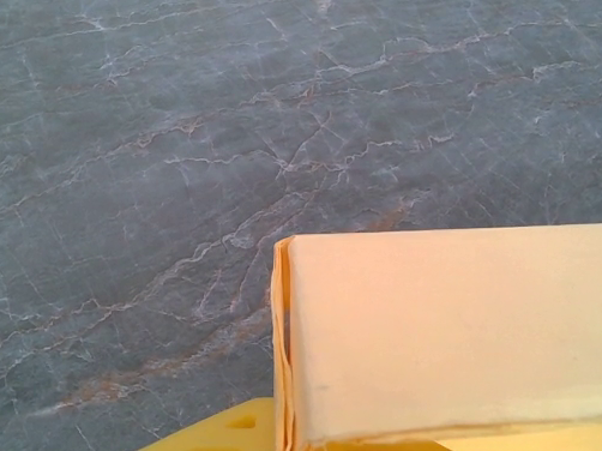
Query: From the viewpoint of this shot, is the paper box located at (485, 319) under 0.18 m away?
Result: Yes.
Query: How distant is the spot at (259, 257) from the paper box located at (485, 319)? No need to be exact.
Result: 0.14 m.
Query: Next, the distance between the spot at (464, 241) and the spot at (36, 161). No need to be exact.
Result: 0.20 m.
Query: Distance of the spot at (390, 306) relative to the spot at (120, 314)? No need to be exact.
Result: 0.14 m.
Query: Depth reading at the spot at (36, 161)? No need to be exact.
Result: 0.22 m.
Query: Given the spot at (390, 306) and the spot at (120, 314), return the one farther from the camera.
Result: The spot at (120, 314).
